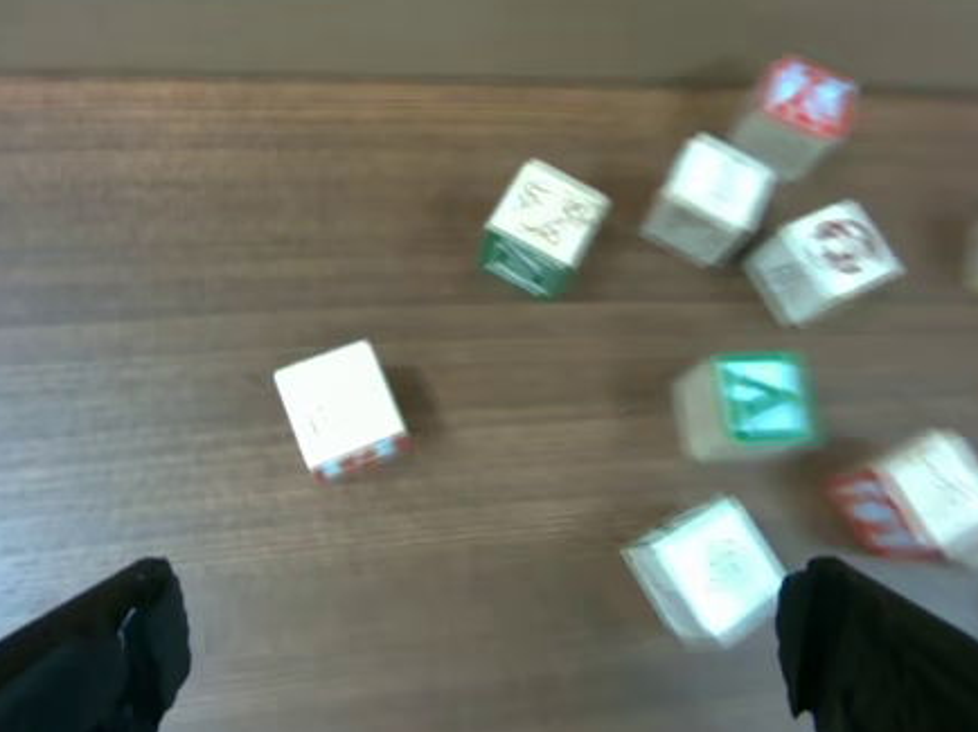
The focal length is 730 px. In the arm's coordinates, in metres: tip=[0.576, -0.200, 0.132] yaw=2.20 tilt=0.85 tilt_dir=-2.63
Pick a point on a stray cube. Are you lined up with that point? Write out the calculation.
Stray cube: pixel (341, 406)
Spot straight below the gripper: (425, 618)
Error right in the picture ≈ -0.028 m
Error up in the picture ≈ 0.056 m
Picture right, in the arm's axes = (cos(yaw), sin(yaw)) = (cos(2.20), sin(2.20)) = (-0.589, 0.808)
Picture up, in the arm's axes = (-sin(yaw), cos(yaw)) = (-0.808, -0.589)
Move = error right × picture right + error up × picture up = -0.028 × (-0.589, 0.808) + 0.056 × (-0.808, -0.589) = (-0.029, -0.056) m
Goal = tip + move = (0.576, -0.200) + (-0.029, -0.056) = (0.547, -0.256) m
Length of the move = √((-0.029)² + (-0.056)²) = 0.063 m
Lined up (within 0.02 m)? 0.063 ≥ 0.02, so no
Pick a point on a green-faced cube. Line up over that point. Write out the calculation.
Green-faced cube: pixel (546, 221)
Spot straight below the gripper: (425, 618)
Error right in the picture ≈ 0.032 m
Error up in the picture ≈ 0.122 m
Picture right, in the arm's axes = (cos(yaw), sin(yaw)) = (cos(2.20), sin(2.20)) = (-0.589, 0.808)
Picture up, in the arm's axes = (-sin(yaw), cos(yaw)) = (-0.808, -0.589)
Move = error right × picture right + error up × picture up = 0.032 × (-0.589, 0.808) + 0.122 × (-0.808, -0.589) = (-0.117, -0.046) m
Goal = tip + move = (0.576, -0.200) + (-0.117, -0.046) = (0.459, -0.246) m
Length of the move = √((-0.117)² + (-0.046)²) = 0.126 m
Lined up before the move (within 0.02 m)? 0.126 ≥ 0.02, so no
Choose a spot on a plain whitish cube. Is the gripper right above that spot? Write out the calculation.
Plain whitish cube: pixel (706, 566)
Spot straight below the gripper: (425, 618)
Error right in the picture ≈ 0.079 m
Error up in the picture ≈ 0.015 m
Picture right, in the arm's axes = (cos(yaw), sin(yaw)) = (cos(2.20), sin(2.20)) = (-0.589, 0.808)
Picture up, in the arm's axes = (-sin(yaw), cos(yaw)) = (-0.808, -0.589)
Move = error right × picture right + error up × picture up = 0.079 × (-0.589, 0.808) + 0.015 × (-0.808, -0.589) = (-0.059, 0.055) m
Goal = tip + move = (0.576, -0.200) + (-0.059, 0.055) = (0.517, -0.145) m
Length of the move = √((-0.059)² + 0.055²) = 0.081 m
Lined up (within 0.02 m)? 0.081 ≥ 0.02, so no
